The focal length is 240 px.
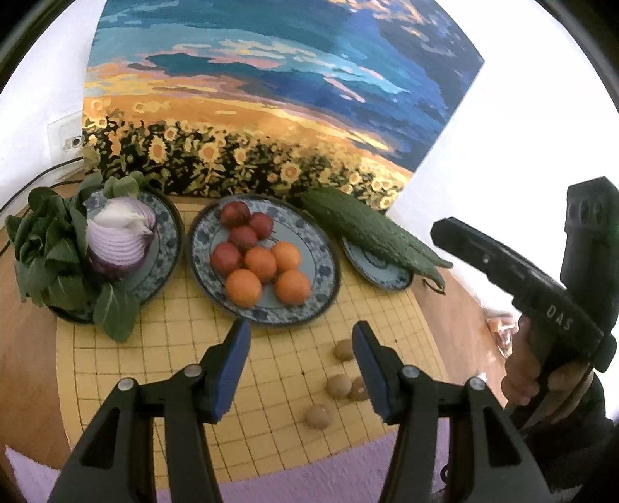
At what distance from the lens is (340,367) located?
0.759ft

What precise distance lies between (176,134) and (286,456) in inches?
13.31

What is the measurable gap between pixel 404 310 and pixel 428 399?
292 mm

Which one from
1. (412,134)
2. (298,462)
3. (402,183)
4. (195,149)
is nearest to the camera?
(298,462)

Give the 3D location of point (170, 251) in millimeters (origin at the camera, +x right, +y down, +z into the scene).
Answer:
(-127, -13, 210)

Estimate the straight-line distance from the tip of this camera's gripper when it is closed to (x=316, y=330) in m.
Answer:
0.122

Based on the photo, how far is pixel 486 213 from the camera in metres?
0.357

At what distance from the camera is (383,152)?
313 millimetres

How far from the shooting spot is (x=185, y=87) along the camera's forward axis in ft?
0.559

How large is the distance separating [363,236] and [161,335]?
0.865ft

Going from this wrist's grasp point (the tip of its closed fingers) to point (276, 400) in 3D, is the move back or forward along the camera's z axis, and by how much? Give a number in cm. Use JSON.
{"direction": "forward", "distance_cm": 5.6}

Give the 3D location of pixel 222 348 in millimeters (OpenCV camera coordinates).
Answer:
(-32, 35, 91)

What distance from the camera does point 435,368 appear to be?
285 mm

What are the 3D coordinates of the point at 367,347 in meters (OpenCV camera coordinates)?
(0.028, 0.034, 0.091)

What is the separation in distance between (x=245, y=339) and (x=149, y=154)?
242 millimetres

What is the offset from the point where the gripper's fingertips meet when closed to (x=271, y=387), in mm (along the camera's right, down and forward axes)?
(-25, 76, 61)

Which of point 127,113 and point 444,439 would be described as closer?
point 127,113

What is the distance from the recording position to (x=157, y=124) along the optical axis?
0.619 ft

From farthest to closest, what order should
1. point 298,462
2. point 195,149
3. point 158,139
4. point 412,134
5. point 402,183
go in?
1. point 402,183
2. point 412,134
3. point 195,149
4. point 158,139
5. point 298,462

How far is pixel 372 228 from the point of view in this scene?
0.307 m

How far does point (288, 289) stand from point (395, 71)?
0.979ft

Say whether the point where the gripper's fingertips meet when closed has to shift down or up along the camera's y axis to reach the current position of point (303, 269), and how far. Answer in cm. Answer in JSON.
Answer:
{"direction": "up", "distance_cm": 2.8}

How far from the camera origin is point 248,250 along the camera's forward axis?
0.746 ft

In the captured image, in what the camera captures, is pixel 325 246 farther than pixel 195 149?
Yes

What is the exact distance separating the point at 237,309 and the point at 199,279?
45 millimetres

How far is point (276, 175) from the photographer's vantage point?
29.8cm

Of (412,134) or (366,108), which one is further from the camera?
(412,134)
